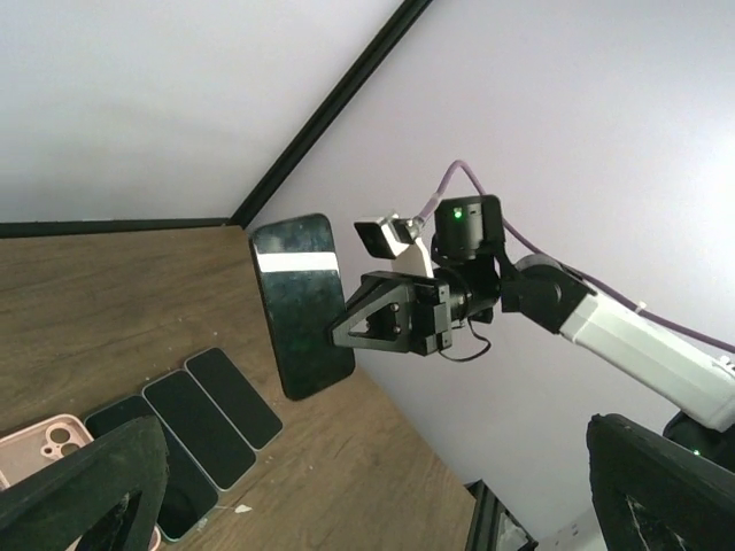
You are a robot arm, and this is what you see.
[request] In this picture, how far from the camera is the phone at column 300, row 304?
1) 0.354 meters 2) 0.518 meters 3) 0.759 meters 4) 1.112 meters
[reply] 1
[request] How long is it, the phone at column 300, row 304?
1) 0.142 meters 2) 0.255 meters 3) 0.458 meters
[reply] 1
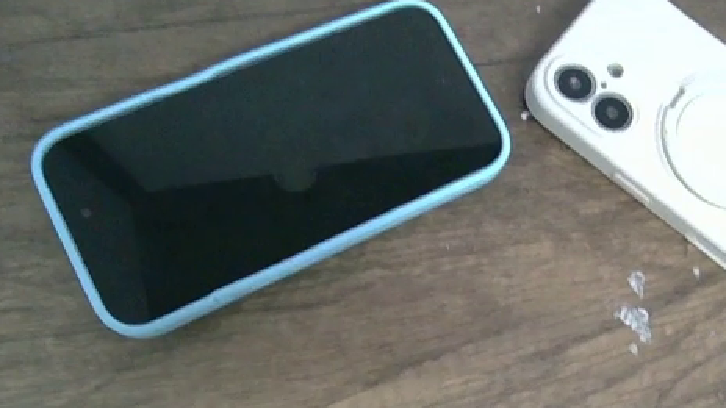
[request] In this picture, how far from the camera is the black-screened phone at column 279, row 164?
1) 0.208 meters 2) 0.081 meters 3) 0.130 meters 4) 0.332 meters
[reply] 1
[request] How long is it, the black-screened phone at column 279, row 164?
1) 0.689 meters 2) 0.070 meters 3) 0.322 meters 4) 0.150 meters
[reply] 4
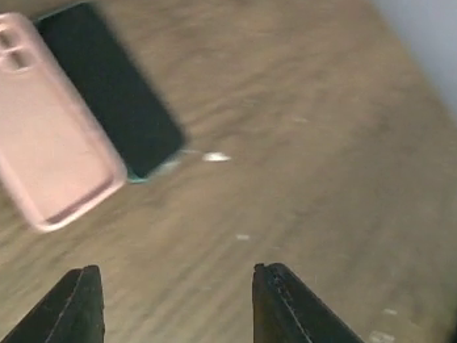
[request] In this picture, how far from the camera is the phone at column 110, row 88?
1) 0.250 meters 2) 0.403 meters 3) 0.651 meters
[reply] 2
